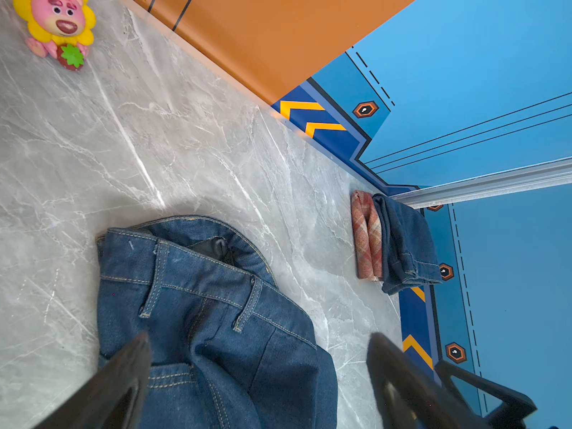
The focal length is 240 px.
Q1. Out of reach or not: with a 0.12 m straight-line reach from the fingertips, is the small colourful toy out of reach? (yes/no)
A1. yes

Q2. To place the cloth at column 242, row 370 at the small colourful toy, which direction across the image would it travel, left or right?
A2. left

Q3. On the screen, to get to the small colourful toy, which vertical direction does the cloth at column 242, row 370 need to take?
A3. up

